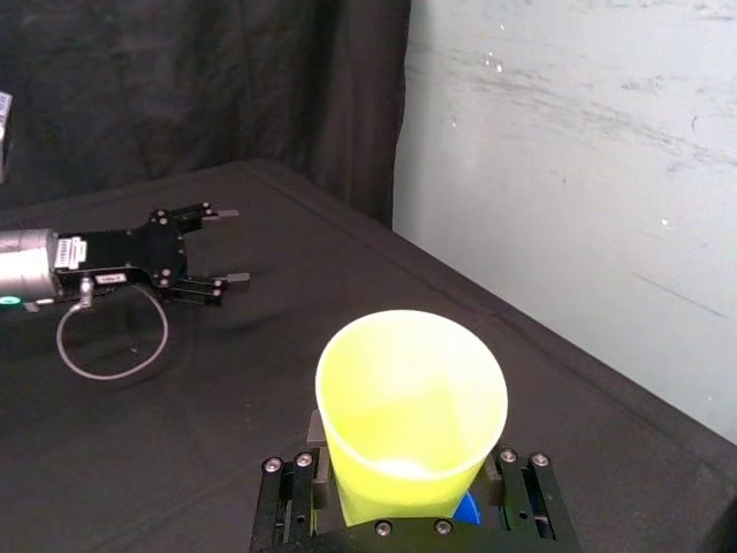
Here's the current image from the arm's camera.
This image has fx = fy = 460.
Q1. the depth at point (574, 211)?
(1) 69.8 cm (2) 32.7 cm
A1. 1

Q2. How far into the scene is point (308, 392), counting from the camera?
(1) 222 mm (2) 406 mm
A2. 2

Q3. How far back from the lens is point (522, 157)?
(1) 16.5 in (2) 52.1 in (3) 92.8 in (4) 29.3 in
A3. 4

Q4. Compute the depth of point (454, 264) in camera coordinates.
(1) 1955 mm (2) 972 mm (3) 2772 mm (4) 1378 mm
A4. 2

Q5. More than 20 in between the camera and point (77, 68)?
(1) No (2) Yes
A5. 2

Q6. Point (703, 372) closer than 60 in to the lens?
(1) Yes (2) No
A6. 1

